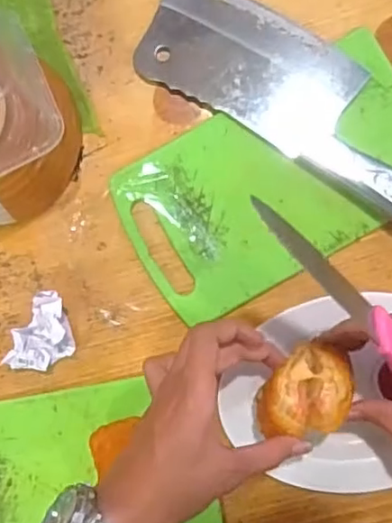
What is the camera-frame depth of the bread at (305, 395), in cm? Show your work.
Edge pixels: (258, 390), (354, 390)
Actual size parallel to the image plane ≈ 6.4 cm
Size in pixels = 354 - 258 = 96 px
Focal length ≈ 600 px
Distance from the camera = focal length × actual size / size in pixels = 600 × 6.4 / 96 = 40.0 cm
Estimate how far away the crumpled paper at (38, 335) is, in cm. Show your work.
Edge pixels: (41, 291), (41, 371)
Actual size parallel to the image plane ≈ 6.3 cm
Size in pixels = 371 - 291 = 80 px
Distance from the camera = focal length × actual size / size in pixels = 600 × 6.3 / 80 = 47.2 cm
